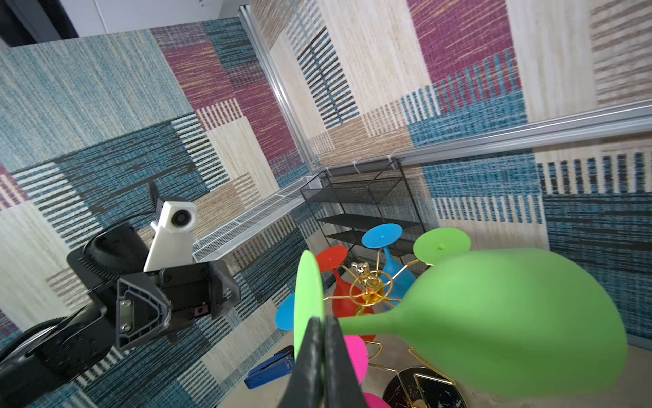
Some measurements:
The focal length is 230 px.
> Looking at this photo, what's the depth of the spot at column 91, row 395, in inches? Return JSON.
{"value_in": 22.0}
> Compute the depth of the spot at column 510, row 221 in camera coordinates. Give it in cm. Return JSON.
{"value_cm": 48.7}
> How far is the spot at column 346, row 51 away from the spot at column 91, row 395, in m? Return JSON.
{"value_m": 1.002}
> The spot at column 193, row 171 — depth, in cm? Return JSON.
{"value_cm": 68.2}
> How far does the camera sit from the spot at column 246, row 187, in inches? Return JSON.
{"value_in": 30.5}
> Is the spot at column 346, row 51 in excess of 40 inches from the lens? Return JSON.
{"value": false}
